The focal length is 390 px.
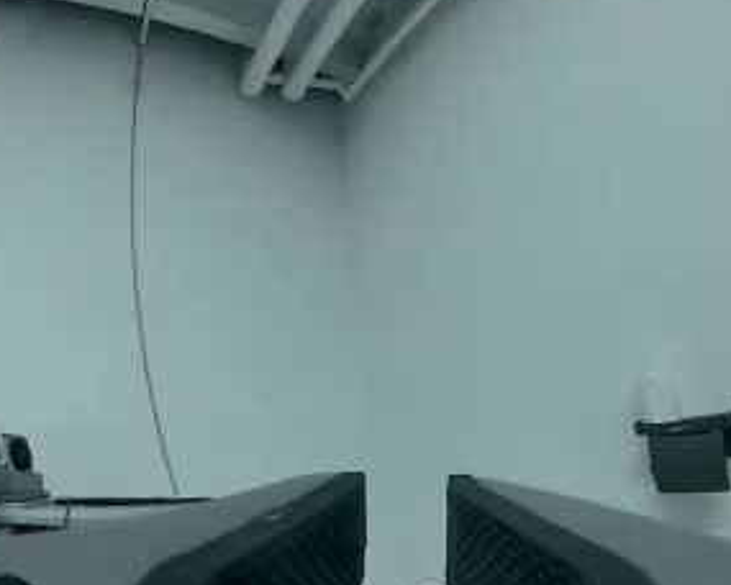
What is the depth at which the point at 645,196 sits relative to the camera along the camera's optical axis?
65.6 cm

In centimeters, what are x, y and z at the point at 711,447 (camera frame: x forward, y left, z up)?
(45.3, -54.4, -25.5)

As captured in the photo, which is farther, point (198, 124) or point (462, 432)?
point (198, 124)

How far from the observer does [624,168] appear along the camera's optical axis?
693 mm

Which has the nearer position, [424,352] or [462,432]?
[462,432]

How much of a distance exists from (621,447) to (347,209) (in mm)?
1376

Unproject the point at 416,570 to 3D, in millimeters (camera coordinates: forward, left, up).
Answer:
(1146, -153, -945)

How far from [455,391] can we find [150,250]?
1.070 meters

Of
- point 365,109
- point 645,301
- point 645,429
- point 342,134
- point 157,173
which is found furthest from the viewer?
point 342,134

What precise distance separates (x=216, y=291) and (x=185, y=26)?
116.3 cm

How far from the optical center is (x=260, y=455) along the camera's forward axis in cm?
118.8

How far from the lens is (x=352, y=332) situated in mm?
1502

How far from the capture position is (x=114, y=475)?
967 mm

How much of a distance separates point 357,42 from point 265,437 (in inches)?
70.76

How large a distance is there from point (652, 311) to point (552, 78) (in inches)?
25.31

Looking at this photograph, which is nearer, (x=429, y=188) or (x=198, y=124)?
(x=429, y=188)

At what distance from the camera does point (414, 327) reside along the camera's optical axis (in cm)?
125.5

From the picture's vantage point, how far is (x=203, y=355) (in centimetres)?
120.8

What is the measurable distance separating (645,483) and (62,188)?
179.8cm

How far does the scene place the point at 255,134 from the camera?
1572 mm

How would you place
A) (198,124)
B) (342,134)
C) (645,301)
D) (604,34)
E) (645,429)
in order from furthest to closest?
(342,134)
(198,124)
(604,34)
(645,301)
(645,429)

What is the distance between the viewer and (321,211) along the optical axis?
1619 mm

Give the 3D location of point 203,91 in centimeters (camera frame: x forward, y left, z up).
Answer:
(150.8, 70.6, 85.1)
